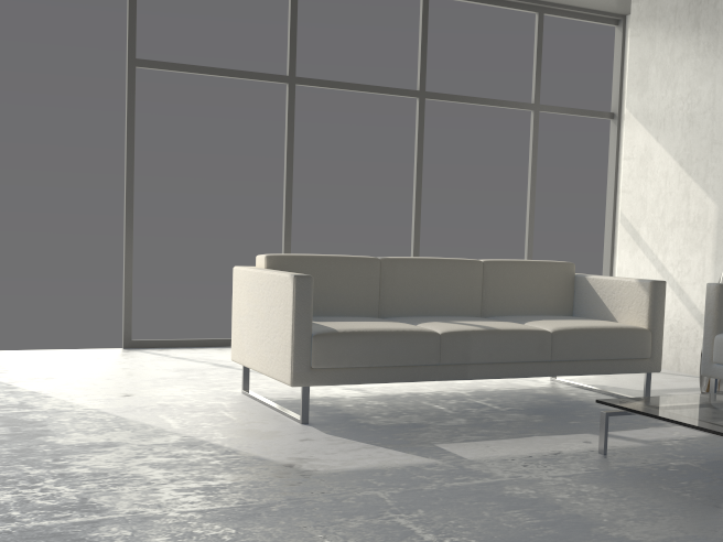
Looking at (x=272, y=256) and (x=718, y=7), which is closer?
(x=272, y=256)

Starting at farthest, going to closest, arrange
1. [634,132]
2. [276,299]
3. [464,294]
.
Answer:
1. [634,132]
2. [464,294]
3. [276,299]

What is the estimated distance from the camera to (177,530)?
2.45m

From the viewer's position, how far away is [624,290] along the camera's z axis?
4.73 metres

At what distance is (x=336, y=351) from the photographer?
152 inches

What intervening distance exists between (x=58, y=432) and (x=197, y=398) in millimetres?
888

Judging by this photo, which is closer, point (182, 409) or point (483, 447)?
point (483, 447)

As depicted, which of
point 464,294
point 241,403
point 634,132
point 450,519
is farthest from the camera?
point 634,132

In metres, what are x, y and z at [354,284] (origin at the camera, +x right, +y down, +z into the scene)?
(-0.03, 0.07, 4.55)

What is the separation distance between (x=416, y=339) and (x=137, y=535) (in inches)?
72.2

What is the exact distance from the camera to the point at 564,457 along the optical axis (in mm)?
3387

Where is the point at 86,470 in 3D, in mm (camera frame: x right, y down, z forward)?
(-846, 617, 3025)

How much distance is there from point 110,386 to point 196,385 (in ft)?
1.31

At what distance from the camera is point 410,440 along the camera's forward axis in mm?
3613

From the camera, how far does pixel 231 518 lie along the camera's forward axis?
2.56 m

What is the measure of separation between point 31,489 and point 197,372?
237 centimetres

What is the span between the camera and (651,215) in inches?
239

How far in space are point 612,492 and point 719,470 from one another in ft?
1.83

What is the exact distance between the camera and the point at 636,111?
6.22m

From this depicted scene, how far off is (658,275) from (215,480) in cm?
386

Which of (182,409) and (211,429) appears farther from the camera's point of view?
(182,409)

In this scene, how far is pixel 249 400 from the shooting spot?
14.3 feet

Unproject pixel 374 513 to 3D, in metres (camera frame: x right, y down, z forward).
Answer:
(0.03, 0.66, 2.64)
